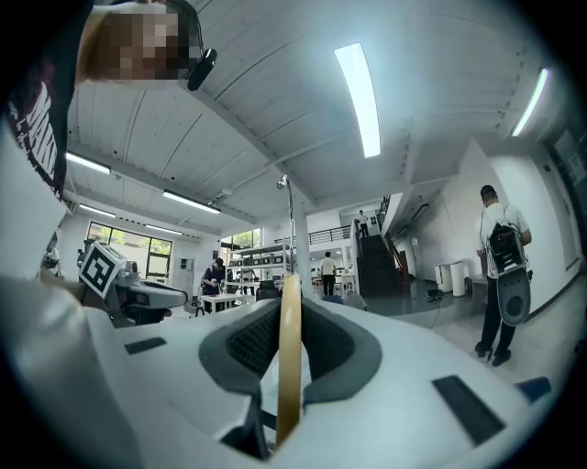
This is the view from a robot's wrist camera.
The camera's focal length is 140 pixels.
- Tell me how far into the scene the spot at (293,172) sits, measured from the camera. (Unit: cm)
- 224.1 cm
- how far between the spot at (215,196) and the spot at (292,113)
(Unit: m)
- 2.329 m
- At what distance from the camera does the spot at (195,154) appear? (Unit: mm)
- 1610 mm
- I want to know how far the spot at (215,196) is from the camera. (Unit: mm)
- 2748 mm
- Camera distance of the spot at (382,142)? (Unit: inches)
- 61.1 in
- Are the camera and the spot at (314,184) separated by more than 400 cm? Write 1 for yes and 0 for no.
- 0
